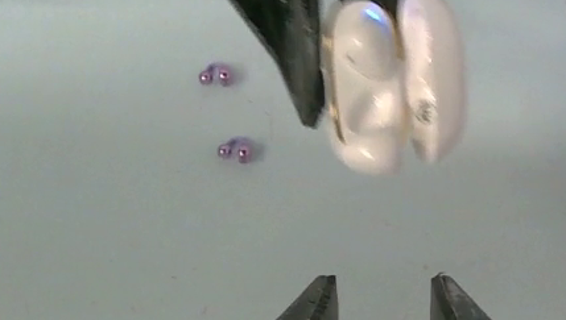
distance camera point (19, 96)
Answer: 52.3 centimetres
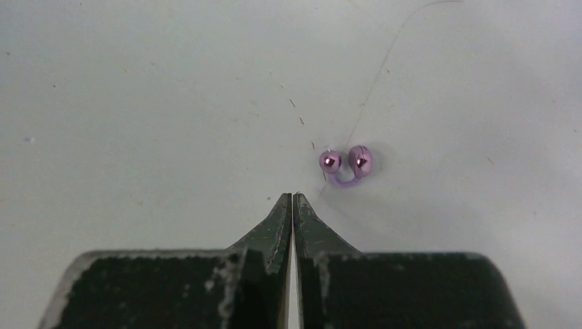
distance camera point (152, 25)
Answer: 13.7 centimetres
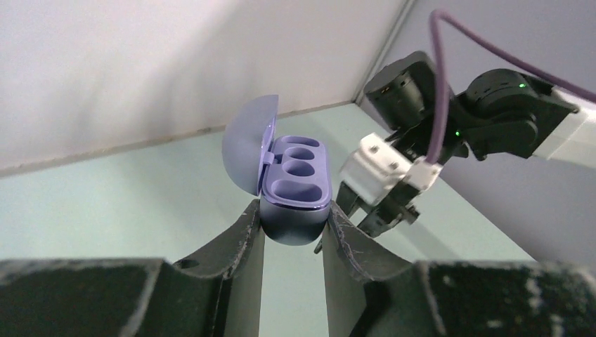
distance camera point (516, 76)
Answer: 28.6 centimetres
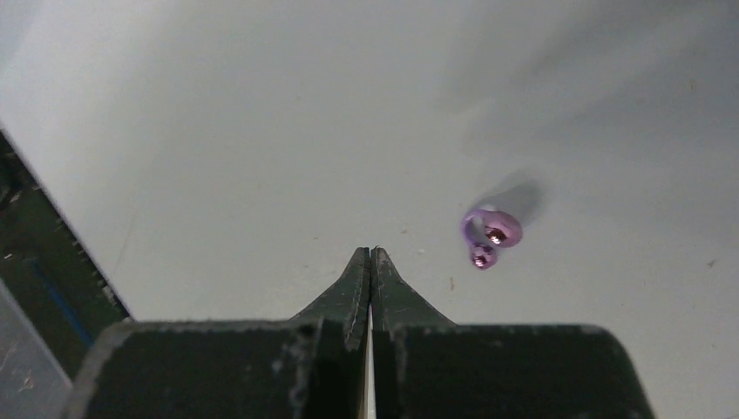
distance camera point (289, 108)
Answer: 19.8 centimetres
